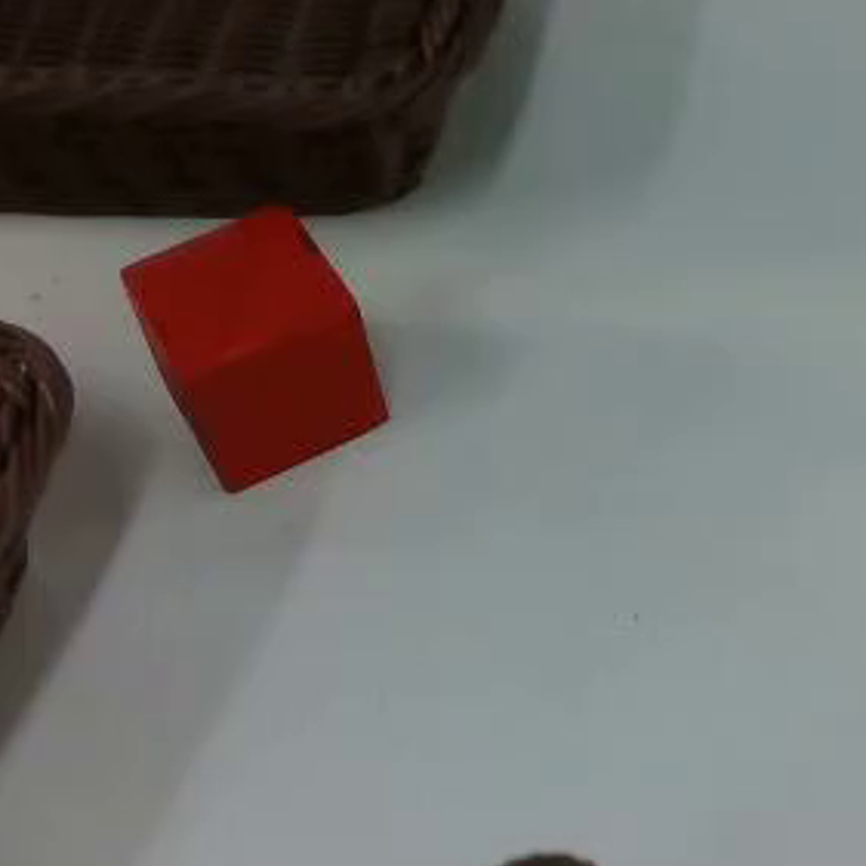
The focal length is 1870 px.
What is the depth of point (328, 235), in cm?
58.0
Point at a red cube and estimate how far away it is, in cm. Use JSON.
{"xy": [251, 322], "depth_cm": 48.9}
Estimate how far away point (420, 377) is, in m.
0.539
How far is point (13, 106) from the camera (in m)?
0.530
